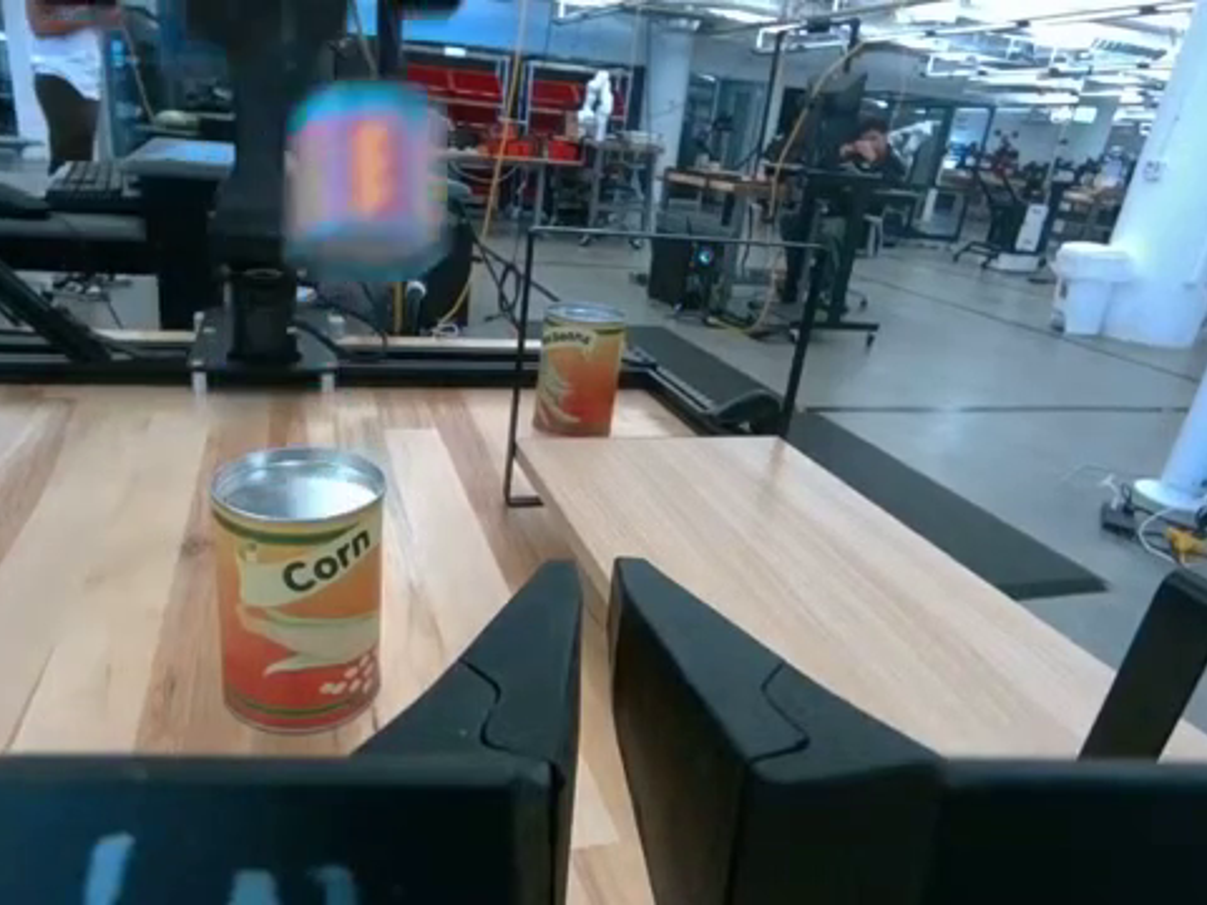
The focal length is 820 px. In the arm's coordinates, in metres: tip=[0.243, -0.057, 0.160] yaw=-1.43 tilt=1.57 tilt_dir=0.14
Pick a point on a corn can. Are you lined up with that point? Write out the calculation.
Corn can: pixel (300, 586)
Going straight down, the gripper lands: below the picture
Gap right in the picture ≈ -0.083 m
Gap up in the picture ≈ 0.172 m
Picture right, in the arm's axes = (cos(yaw), sin(yaw)) = (cos(-1.43), sin(-1.43)) = (0.140, -0.990)
Picture up, in the arm's axes = (-sin(yaw), cos(yaw)) = (0.990, 0.140)
Move = gap right × picture right + gap up × picture up = -0.083 × (0.140, -0.990) + 0.172 × (0.990, 0.140) = (0.159, 0.106) m
New position = tip + move = (0.243, -0.057) + (0.159, 0.106) = (0.402, 0.049) m
Length of the move = √(0.159² + 0.106²) = 0.191 m
Lined up (within 0.02 m)? 0.191 ≥ 0.02, so no
